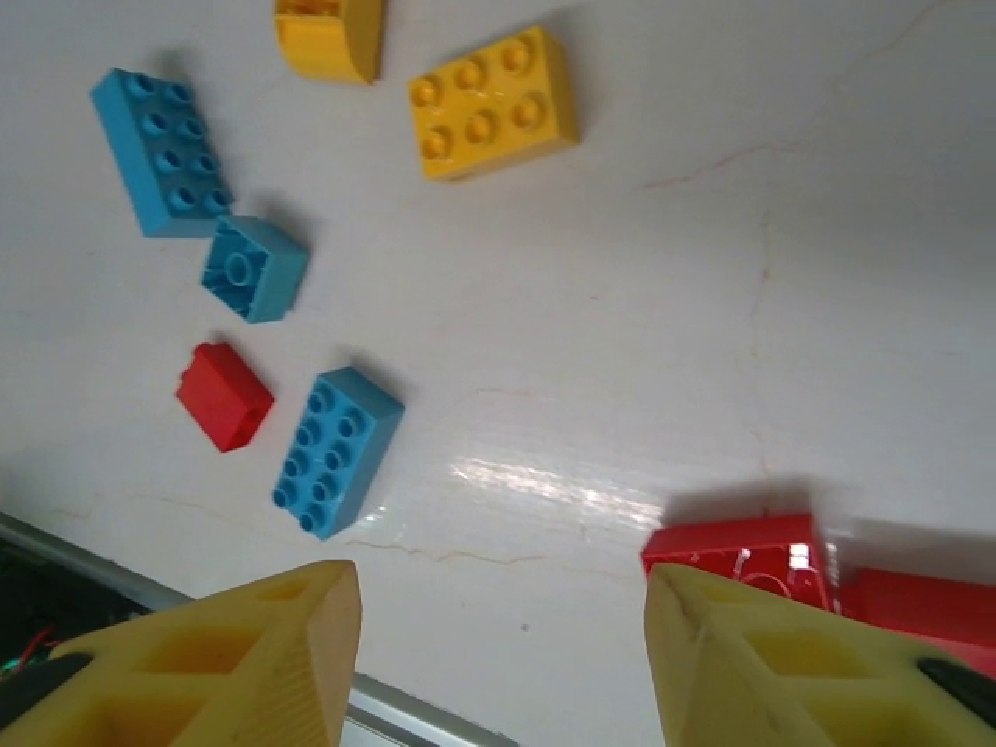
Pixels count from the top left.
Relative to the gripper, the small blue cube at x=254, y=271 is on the left.
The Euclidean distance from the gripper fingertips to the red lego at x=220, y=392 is 21 centimetres.
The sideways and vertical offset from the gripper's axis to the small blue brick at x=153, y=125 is 14 centimetres left and 5 centimetres up.
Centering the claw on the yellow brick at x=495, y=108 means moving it 0 centimetres left and 6 centimetres up.
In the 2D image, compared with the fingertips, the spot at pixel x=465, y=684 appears lower.
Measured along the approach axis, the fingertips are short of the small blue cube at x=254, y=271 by 16 centimetres.
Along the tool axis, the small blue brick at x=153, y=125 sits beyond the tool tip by 19 centimetres.
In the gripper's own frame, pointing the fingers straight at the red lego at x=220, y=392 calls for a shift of 12 centimetres left and 5 centimetres down.
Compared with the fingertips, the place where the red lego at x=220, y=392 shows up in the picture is higher.
